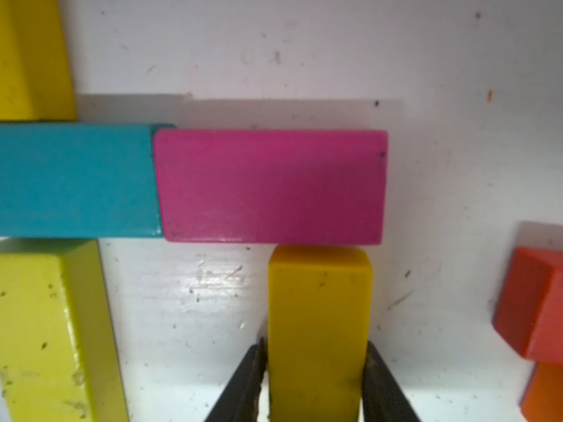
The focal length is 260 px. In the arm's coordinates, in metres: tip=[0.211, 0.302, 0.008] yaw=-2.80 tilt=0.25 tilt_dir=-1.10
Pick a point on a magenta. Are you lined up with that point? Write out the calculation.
Magenta: pixel (270, 185)
Going straight down, the gripper lands at: (306, 357)
Offset right in the picture ≈ -0.011 m
Offset up in the picture ≈ 0.060 m
Picture right, in the arm's axes = (cos(yaw), sin(yaw)) = (cos(-2.80), sin(-2.80)) = (-0.942, -0.335)
Picture up, in the arm's axes = (-sin(yaw), cos(yaw)) = (0.335, -0.942)
Move = offset right × picture right + offset up × picture up = -0.011 × (-0.942, -0.335) + 0.060 × (0.335, -0.942) = (0.030, -0.053) m
Goal = tip + move = (0.211, 0.302) + (0.030, -0.053) = (0.241, 0.249) m
Distance to move = √(0.030² + (-0.053)²) = 0.061 m
Lined up (within 0.02 m)? 0.061 ≥ 0.02, so no
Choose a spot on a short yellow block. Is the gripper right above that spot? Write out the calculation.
Short yellow block: pixel (318, 300)
Going straight down, the gripper lands at: (306, 357)
Offset right in the picture ≈ 0.003 m
Offset up in the picture ≈ 0.030 m
Picture right, in the arm's axes = (cos(yaw), sin(yaw)) = (cos(-2.80), sin(-2.80)) = (-0.942, -0.335)
Picture up, in the arm's axes = (-sin(yaw), cos(yaw)) = (0.335, -0.942)
Move = offset right × picture right + offset up × picture up = 0.003 × (-0.942, -0.335) + 0.030 × (0.335, -0.942) = (0.007, -0.029) m
Goal = tip + move = (0.211, 0.302) + (0.007, -0.029) = (0.218, 0.273) m
Distance to move = √(0.007² + (-0.029)²) = 0.030 m
Lined up (within 0.02 m)? 0.030 ≥ 0.02, so no
